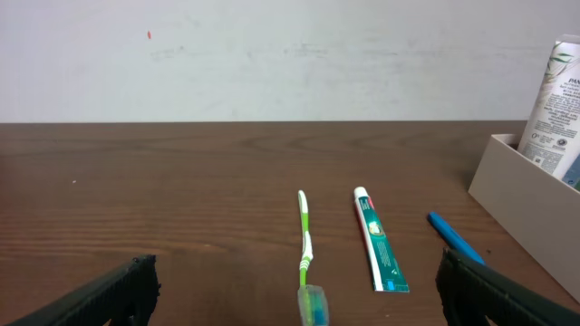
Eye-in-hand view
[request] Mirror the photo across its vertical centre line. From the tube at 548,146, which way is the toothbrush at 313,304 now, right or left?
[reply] right
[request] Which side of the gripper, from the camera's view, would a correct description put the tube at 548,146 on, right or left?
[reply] right
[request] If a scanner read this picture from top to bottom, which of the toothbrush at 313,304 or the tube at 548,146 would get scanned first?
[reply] the tube
